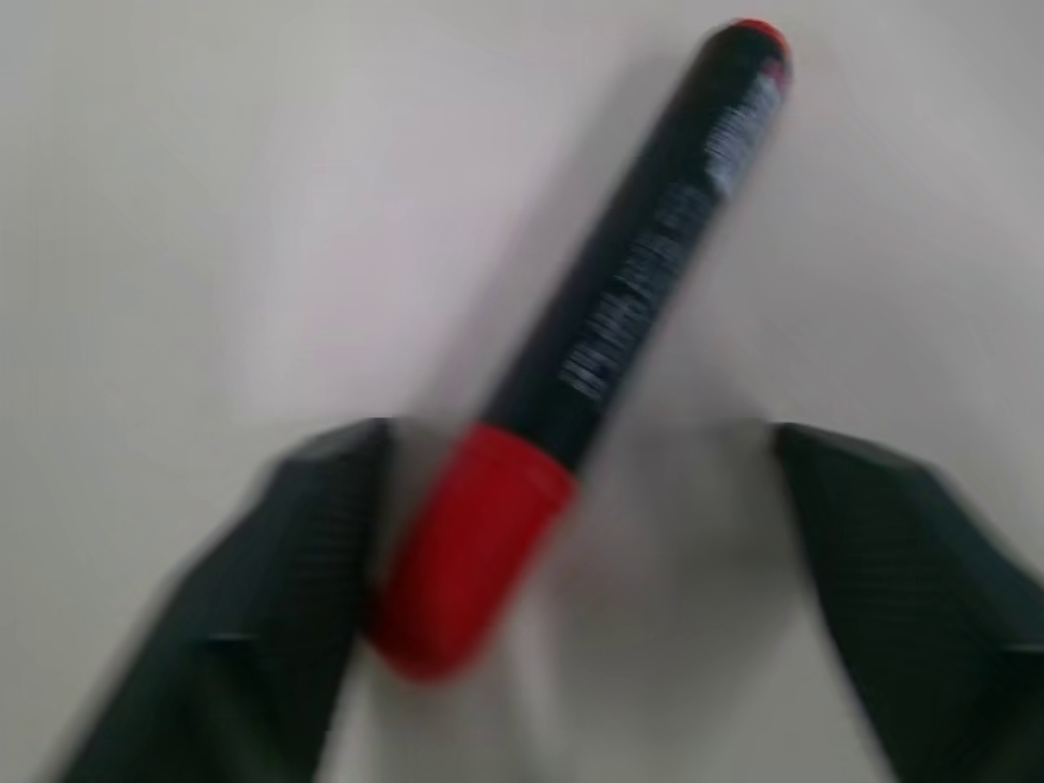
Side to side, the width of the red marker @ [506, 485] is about 1.4cm.
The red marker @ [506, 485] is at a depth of 8.5cm.
